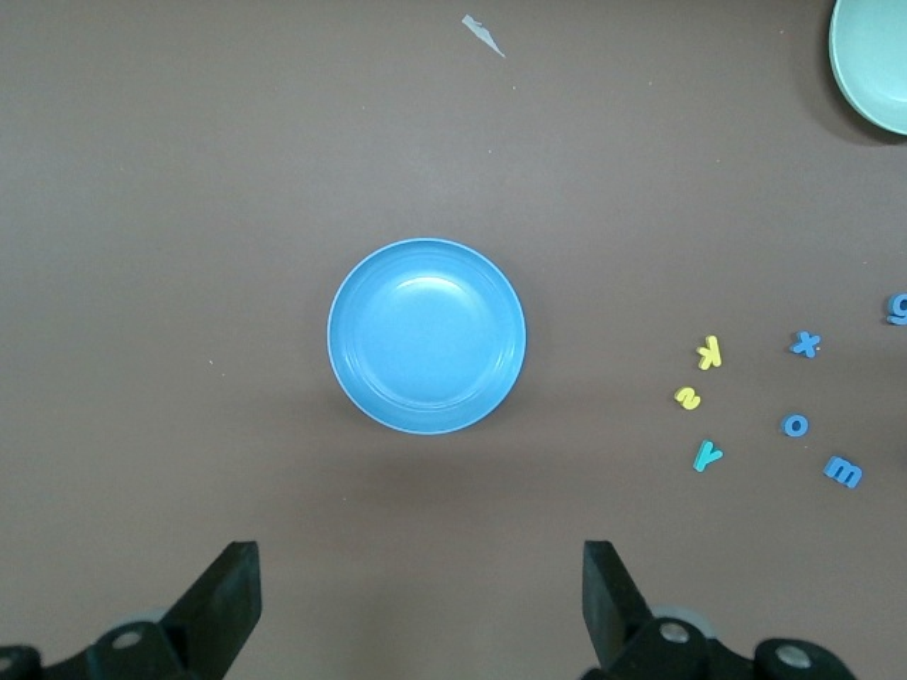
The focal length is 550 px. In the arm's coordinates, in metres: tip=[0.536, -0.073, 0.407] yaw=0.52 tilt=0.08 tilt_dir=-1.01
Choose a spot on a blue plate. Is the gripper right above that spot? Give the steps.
Blue plate: at (428, 336)
Going straight down, the gripper lands at: (446, 342)
Offset right in the image ≈ -0.018 m
Offset up in the image ≈ 0.007 m
Image right, in the arm's axes = (cos(yaw), sin(yaw)) = (cos(0.52), sin(0.52)) = (0.868, 0.497)
Image up, in the arm's axes = (-sin(yaw), cos(yaw)) = (-0.497, 0.868)
Move = offset right * image right + offset up * image up = -0.018 * (0.868, 0.497) + 0.007 * (-0.497, 0.868) = (-0.019, -0.003) m
Goal = tip + move = (0.536, -0.073) + (-0.019, -0.003) = (0.517, -0.076) m
Length of the move = sqrt((-0.019)^2 + (-0.003)^2) = 0.019 m
Lined up (within 0.02 m)? 0.019 < 0.02, so yes
